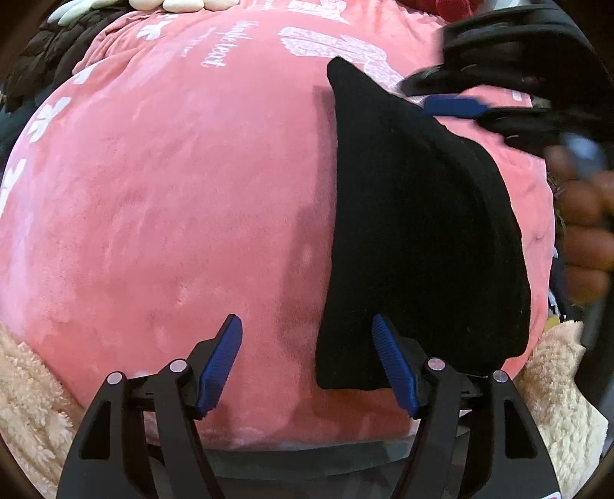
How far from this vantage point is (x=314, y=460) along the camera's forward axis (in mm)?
108

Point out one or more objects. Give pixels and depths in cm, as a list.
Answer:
- pink blanket [173, 200]: 14.1 cm
- black cloth [418, 230]: 13.8 cm

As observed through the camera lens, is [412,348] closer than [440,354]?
Yes

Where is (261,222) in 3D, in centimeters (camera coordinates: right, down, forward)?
(-3.0, -2.2, 15.1)

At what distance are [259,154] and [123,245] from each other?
11.8 centimetres

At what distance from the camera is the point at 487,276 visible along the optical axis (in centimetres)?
13.4

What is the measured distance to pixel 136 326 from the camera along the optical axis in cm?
11.6

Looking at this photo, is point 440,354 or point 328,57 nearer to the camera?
point 440,354

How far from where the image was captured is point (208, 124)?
16.3 centimetres

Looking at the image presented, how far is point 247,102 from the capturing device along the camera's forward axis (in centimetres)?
17.8

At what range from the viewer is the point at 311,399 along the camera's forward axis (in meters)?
0.13

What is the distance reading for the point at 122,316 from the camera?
114 mm

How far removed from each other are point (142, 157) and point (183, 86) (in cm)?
10.2

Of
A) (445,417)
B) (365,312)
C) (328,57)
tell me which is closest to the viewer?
(445,417)

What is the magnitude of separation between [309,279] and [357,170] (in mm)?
81

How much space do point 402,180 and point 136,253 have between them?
183 millimetres

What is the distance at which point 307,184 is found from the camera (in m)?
0.17

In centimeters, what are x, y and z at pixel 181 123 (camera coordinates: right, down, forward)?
(-10.8, -11.4, 15.8)
